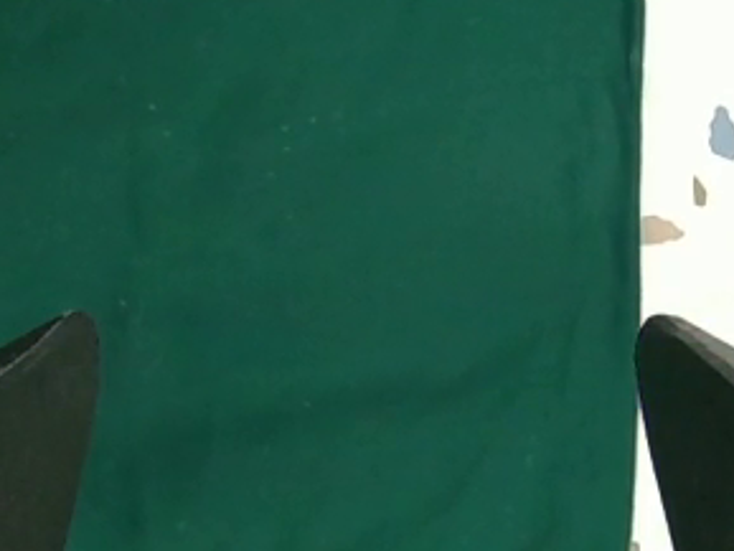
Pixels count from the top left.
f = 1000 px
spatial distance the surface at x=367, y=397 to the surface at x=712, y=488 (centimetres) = 25.9
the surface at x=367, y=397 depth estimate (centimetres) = 37.4
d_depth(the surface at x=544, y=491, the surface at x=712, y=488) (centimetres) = 27.2
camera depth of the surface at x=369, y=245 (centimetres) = 36.1
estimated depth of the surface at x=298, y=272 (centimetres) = 36.0
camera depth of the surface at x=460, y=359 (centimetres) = 37.5
